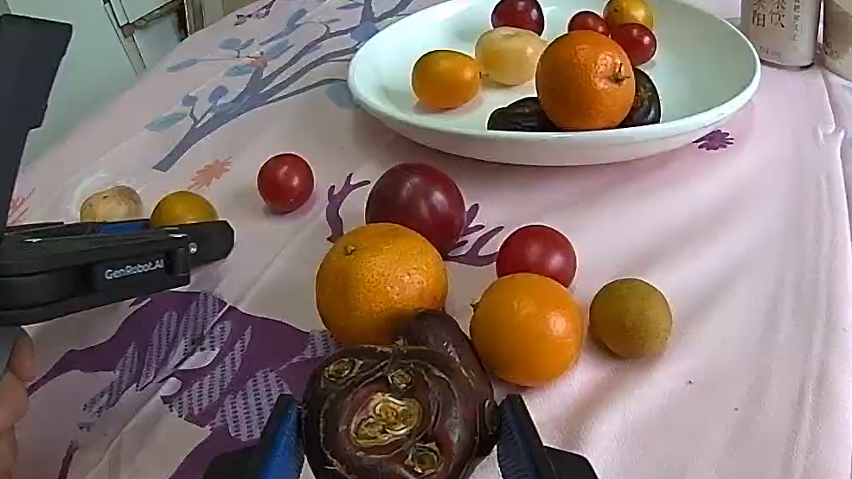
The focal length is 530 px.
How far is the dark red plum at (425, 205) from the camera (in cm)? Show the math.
Real size ~ 4.0 cm
Endpoints: (374, 183), (465, 223)
Size in pixels = sqrt((465 - 374)**2 + (223 - 183)**2) = 99 px
Distance from the camera = focal length * real size / size in pixels = 530 * 4.0 / 99 = 21.4 cm
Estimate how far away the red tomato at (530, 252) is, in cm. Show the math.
Real size ~ 2.9 cm
Endpoints: (500, 248), (577, 259)
Size in pixels = sqrt((577 - 500)**2 + (259 - 248)**2) = 78 px
Distance from the camera = focal length * real size / size in pixels = 530 * 2.9 / 78 = 19.7 cm
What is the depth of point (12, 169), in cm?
13.3
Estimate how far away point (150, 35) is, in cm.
131.9
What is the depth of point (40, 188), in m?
0.383
